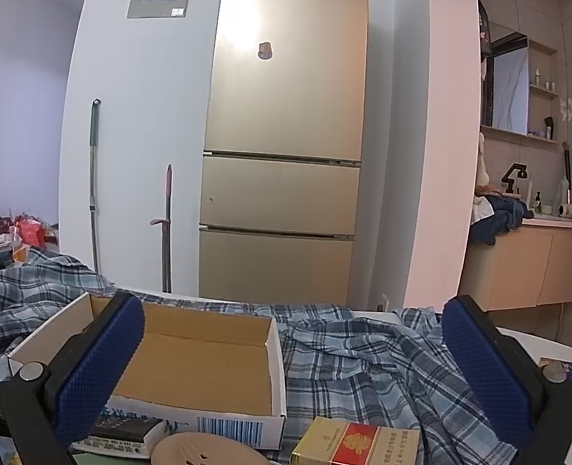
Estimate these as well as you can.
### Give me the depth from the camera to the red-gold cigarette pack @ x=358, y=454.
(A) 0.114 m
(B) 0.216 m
B

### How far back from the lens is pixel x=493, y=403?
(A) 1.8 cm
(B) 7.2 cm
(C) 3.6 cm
B

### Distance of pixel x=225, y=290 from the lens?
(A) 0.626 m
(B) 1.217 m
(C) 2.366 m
B

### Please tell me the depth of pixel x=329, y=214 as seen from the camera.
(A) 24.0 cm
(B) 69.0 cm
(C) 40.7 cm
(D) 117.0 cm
D

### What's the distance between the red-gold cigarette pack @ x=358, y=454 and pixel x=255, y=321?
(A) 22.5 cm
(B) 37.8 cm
A

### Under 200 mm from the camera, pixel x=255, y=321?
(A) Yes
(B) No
B

